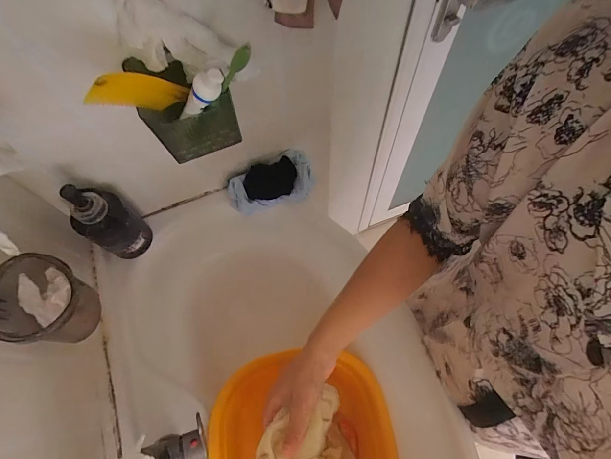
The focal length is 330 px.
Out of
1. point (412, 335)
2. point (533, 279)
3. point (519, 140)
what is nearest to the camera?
point (519, 140)

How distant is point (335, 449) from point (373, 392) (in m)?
0.119

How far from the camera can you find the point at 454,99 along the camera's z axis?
3.082 ft

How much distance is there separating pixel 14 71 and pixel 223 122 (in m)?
0.233

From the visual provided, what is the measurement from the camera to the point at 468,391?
409mm

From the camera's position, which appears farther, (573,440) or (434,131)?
(434,131)

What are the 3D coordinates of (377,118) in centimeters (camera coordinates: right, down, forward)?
(19.1, -29.4, 88.2)

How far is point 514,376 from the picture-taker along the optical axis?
33.0 centimetres

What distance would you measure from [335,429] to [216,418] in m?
0.209

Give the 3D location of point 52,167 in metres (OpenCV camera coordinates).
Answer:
(-0.367, -0.090, 0.482)

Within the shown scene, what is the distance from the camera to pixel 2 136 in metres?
0.431

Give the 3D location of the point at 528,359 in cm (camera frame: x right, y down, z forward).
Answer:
(21.4, 12.4, 32.0)

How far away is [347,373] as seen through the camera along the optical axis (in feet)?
1.874

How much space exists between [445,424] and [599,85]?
19.67 inches

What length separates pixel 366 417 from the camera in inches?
21.38

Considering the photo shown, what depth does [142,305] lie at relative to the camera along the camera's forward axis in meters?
0.693

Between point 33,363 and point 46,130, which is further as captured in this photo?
point 46,130

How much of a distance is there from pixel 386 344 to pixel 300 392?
0.693ft

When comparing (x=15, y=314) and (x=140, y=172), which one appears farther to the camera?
(x=140, y=172)

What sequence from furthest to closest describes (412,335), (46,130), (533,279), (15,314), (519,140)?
(412,335) > (46,130) > (15,314) > (533,279) > (519,140)

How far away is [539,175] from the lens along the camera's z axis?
23.6cm

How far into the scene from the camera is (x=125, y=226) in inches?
21.30

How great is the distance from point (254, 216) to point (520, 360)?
48.4 cm
